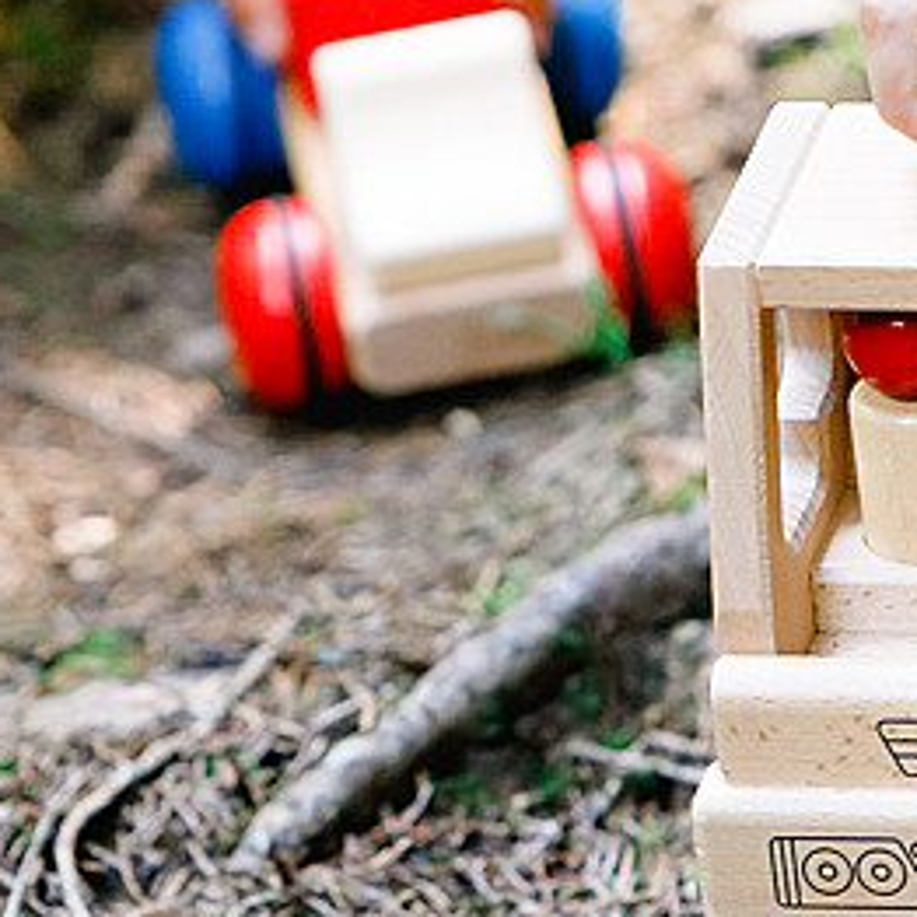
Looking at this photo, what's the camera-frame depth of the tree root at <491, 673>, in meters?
1.227 m from the camera.
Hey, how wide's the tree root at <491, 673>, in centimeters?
That'd be about 1.8 cm.
